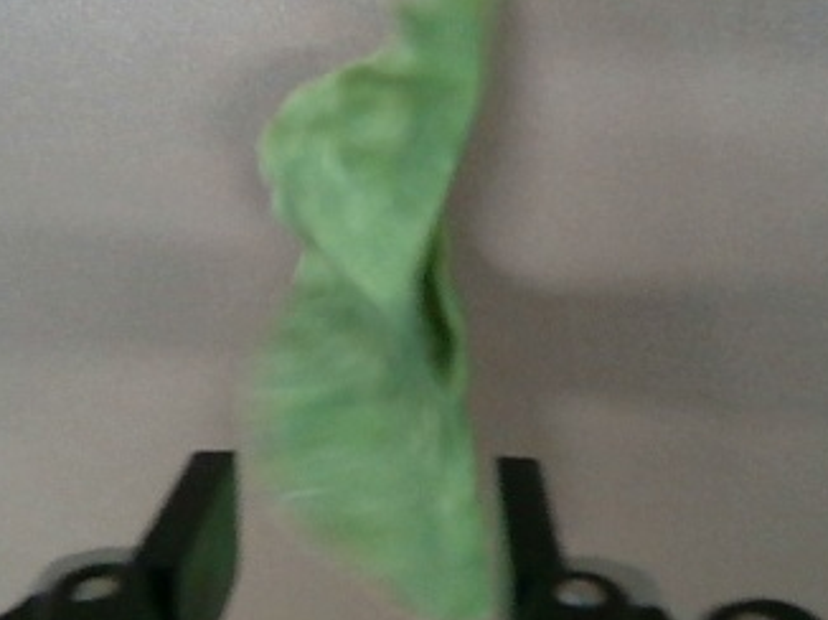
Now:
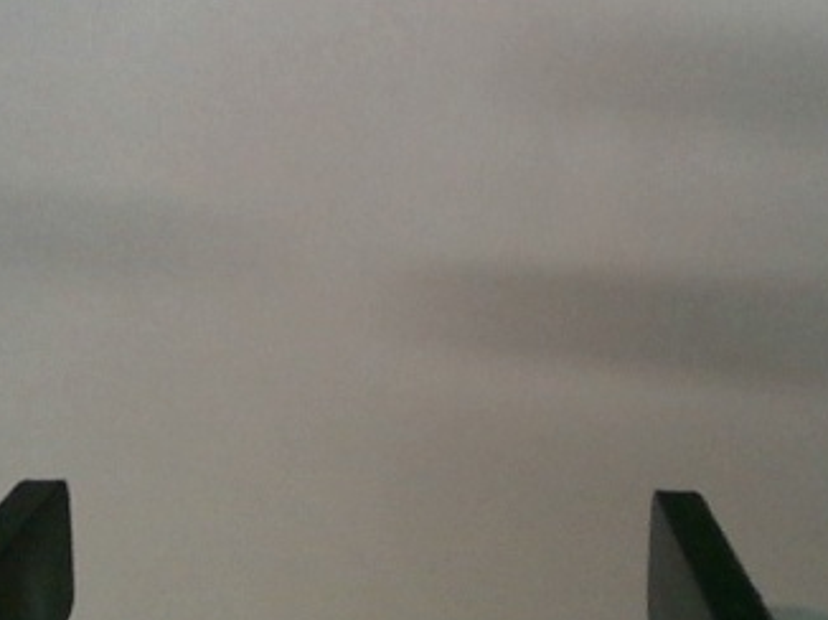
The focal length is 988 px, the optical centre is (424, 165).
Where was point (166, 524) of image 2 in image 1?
out of view
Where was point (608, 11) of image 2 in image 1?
out of view
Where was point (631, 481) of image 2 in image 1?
out of view
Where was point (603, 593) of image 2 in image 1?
out of view
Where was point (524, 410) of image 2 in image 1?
out of view
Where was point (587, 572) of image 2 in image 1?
out of view
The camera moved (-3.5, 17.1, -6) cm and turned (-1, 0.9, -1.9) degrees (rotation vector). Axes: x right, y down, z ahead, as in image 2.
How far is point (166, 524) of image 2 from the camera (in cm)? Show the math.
Same point in image 1: out of view, so can't triangulate
Depth ≈ 38.8 cm
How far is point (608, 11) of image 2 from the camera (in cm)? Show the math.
Same point in image 1: out of view, so can't triangulate
Depth ≈ 32.9 cm
